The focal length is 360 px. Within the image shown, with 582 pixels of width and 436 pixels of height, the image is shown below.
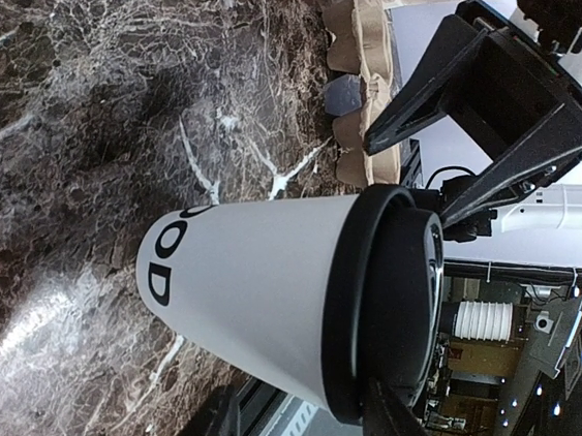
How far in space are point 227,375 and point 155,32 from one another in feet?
0.693

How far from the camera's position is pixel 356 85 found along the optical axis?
378 millimetres

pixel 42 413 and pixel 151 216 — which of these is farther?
pixel 151 216

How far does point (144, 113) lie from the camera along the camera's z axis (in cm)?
15.6

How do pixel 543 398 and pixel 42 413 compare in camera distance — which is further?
pixel 543 398

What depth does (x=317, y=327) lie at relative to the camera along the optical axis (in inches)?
3.57

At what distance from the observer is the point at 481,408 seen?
3.948 meters

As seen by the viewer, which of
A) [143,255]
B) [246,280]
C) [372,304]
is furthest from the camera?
[143,255]

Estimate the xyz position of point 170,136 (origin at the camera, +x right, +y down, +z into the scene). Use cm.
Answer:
(-6.2, -4.1, 17.1)

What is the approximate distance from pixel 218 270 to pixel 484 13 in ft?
0.589

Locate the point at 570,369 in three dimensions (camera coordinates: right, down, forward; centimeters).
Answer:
(348.1, 191.1, 319.6)

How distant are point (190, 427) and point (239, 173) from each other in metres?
0.169

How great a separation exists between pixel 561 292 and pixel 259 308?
87.4cm

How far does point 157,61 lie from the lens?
6.22 inches

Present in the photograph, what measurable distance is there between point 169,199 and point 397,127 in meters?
0.117

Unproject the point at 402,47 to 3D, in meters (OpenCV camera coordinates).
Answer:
(0.207, -0.317, 0.585)

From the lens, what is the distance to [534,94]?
0.435ft

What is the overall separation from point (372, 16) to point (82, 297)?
0.356 metres

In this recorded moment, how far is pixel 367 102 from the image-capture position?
0.289 metres

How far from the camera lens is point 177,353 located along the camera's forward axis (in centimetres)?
18.1

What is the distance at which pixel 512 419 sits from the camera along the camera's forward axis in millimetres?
3760

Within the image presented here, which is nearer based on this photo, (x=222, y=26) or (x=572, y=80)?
(x=572, y=80)

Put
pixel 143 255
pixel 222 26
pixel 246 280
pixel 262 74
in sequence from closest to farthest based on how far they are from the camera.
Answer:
pixel 246 280 → pixel 143 255 → pixel 222 26 → pixel 262 74
